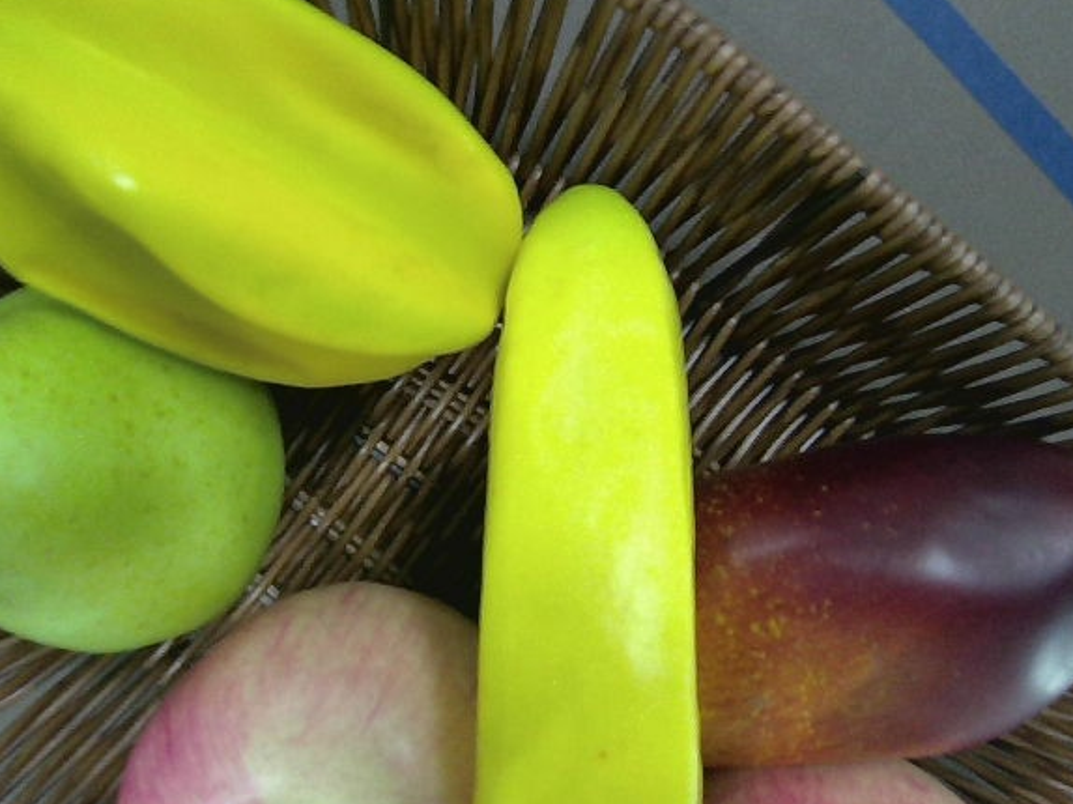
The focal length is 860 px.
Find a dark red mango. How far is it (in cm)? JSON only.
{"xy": [898, 593], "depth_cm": 15.7}
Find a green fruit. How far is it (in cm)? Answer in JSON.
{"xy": [96, 472], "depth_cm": 14.2}
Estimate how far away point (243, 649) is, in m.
0.17
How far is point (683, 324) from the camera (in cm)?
21.2
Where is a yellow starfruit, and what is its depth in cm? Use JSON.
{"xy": [227, 163], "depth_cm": 13.2}
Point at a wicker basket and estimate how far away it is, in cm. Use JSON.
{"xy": [823, 273], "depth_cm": 18.7}
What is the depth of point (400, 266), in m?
0.15
